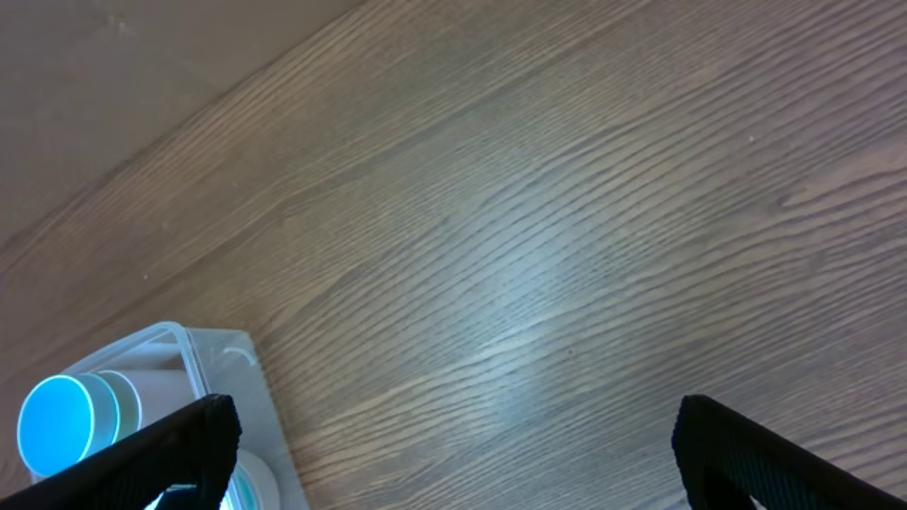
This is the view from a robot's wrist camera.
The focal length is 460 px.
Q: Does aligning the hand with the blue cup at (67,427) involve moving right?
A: no
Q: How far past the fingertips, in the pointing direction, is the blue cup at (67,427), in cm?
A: about 19.8cm
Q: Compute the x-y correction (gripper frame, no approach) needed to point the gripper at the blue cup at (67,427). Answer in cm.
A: left 30.5cm and down 20.5cm
